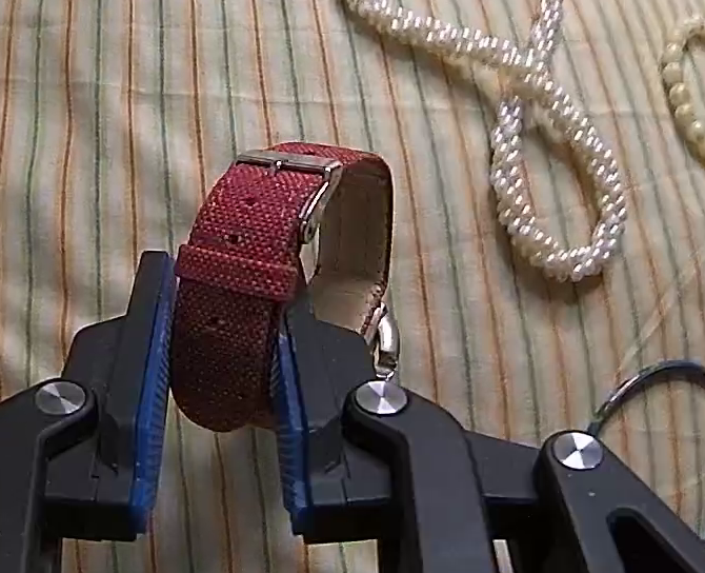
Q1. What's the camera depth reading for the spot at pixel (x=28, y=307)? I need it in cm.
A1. around 14.8 cm

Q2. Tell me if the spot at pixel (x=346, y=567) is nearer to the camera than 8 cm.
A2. nope

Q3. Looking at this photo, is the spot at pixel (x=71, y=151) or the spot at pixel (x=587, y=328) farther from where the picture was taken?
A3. the spot at pixel (x=587, y=328)

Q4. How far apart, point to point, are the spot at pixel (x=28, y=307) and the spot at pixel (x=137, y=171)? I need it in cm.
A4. around 4.6 cm

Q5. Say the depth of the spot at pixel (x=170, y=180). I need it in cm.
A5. around 16.1 cm

